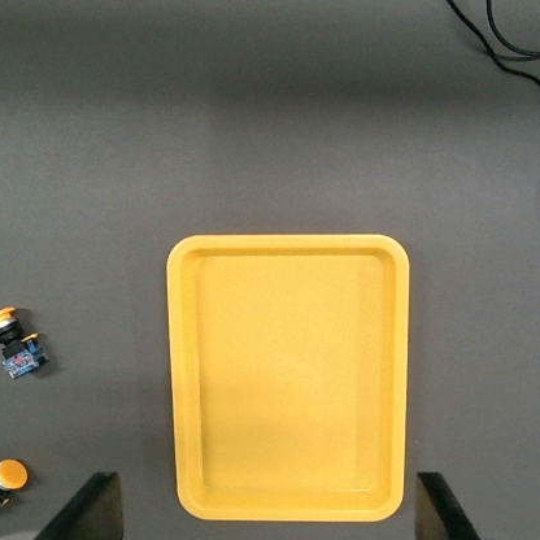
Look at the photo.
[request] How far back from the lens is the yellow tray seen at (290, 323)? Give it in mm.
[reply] The distance from the camera to the yellow tray seen at (290, 323) is 586 millimetres.
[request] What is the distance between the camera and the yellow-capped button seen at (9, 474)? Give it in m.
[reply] The camera is separated from the yellow-capped button seen at (9, 474) by 0.605 metres.
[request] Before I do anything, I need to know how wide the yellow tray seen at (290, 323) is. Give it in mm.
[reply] Measured across, the yellow tray seen at (290, 323) comes to 265 millimetres.
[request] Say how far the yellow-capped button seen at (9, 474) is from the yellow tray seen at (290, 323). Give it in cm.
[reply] The 3D distance between the yellow-capped button seen at (9, 474) and the yellow tray seen at (290, 323) comes to 38.7 centimetres.
